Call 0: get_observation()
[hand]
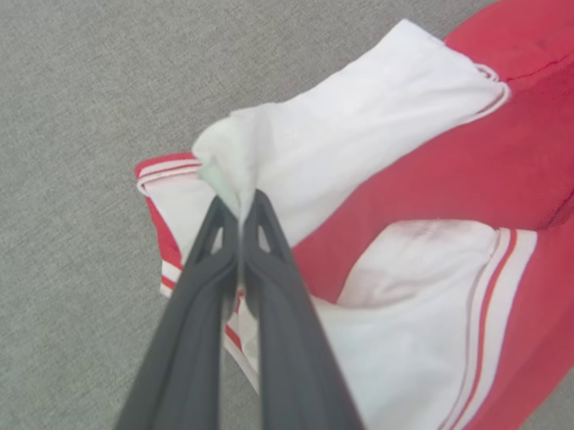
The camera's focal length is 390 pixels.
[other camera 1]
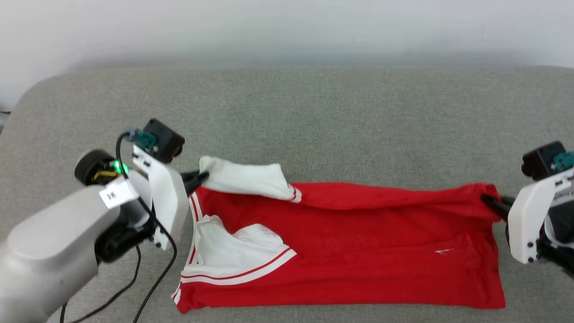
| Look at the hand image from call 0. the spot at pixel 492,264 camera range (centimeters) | 20 |
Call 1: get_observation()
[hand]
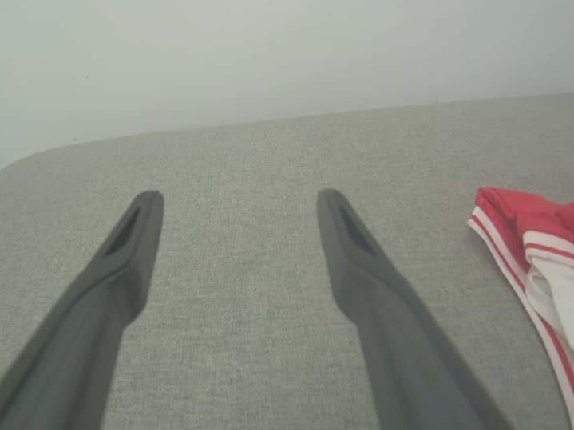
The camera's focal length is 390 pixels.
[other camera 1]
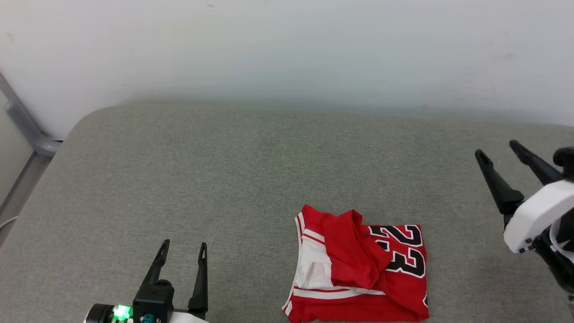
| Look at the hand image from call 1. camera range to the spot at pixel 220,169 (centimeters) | 39 |
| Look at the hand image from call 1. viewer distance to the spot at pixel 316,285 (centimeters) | 26 |
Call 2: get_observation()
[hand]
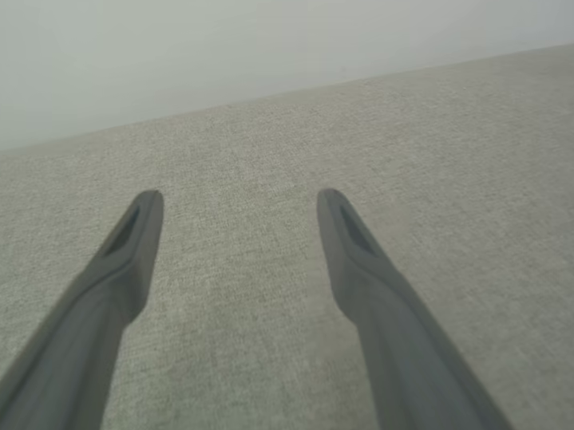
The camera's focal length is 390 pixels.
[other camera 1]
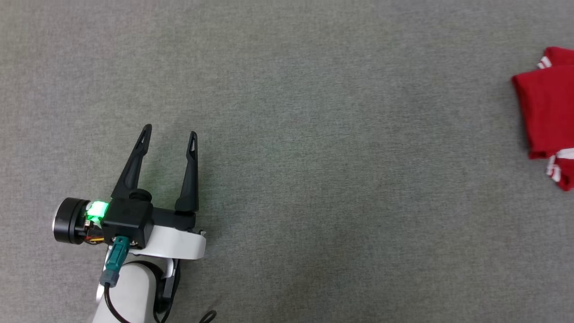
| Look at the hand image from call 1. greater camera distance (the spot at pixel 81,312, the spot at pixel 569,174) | spot at pixel 569,174 |
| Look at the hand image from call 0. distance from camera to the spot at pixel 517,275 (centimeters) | 20 |
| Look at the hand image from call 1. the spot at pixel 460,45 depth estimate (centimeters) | 61 |
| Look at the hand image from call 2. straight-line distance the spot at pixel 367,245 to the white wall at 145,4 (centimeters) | 43 |
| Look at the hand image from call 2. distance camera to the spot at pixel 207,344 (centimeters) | 15 |
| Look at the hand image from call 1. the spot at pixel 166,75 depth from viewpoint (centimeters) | 62 |
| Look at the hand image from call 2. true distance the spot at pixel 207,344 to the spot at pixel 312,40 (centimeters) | 43 |
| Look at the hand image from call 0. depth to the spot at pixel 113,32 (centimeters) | 24 |
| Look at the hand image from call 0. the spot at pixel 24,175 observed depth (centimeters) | 22 |
